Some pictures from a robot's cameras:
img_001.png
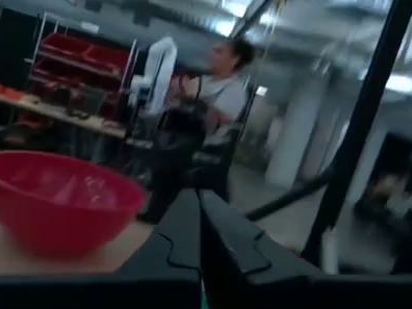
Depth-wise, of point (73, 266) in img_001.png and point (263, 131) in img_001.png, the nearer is point (73, 266) in img_001.png.
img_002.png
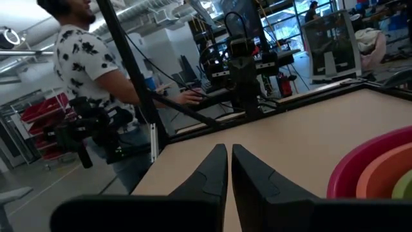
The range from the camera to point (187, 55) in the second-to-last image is 14.1 ft.
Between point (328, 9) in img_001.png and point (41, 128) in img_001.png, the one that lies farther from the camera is point (328, 9) in img_001.png.
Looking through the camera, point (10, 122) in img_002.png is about 14.8 ft away.
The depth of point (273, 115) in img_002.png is 2.5 ft.
